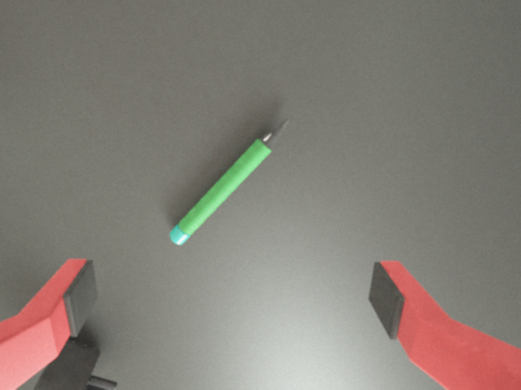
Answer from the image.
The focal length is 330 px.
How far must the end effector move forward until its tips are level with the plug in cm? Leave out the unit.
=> 4.8
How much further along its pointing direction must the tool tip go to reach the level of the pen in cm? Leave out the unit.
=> 6.3
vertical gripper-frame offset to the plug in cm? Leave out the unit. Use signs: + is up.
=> -10.2
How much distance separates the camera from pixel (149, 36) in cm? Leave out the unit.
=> 15.1
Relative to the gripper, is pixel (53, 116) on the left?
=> yep
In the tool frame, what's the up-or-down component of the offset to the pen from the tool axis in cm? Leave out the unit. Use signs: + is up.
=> +0.7
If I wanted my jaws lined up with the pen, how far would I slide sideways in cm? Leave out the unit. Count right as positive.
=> -0.3
